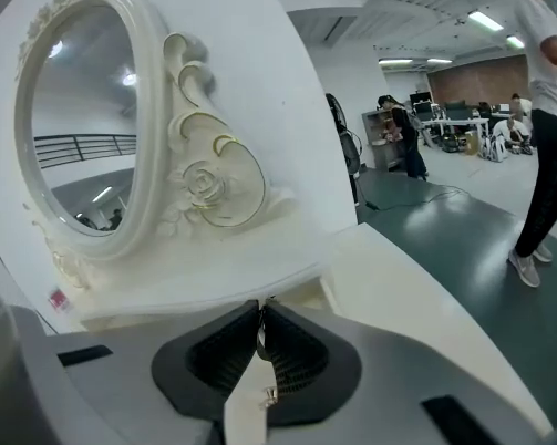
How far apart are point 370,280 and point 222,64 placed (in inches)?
15.08

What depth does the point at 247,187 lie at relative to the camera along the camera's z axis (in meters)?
0.232

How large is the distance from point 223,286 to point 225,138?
7.39 inches

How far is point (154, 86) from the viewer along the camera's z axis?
0.492 ft

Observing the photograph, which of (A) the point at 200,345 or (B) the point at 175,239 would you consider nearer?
(A) the point at 200,345

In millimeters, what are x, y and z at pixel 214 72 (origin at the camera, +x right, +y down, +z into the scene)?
(-95, -231, 190)

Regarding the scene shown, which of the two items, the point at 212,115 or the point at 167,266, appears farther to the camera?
the point at 167,266

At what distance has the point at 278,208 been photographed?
25.5cm

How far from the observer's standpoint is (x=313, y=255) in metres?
0.167

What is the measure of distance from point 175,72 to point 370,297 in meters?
0.386

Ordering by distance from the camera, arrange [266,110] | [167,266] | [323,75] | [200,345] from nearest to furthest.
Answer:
[200,345] → [266,110] → [167,266] → [323,75]

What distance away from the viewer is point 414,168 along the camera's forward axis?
2.364 m

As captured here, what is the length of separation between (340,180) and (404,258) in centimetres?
16.7

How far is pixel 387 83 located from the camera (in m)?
2.461

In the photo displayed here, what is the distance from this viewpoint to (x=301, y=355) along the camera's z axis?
7.1 centimetres

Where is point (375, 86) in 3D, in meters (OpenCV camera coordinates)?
(1.939, -2.577, 2.438)

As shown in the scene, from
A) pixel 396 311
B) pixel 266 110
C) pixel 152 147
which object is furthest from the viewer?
pixel 266 110

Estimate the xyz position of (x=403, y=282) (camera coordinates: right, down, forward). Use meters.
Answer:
(0.162, 0.078, 0.185)

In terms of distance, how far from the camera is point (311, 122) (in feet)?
0.801

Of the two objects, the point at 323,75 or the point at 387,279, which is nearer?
the point at 387,279

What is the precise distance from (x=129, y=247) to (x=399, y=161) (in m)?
3.912

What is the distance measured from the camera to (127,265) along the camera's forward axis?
26.0cm

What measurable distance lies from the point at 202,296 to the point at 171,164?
7.34 inches
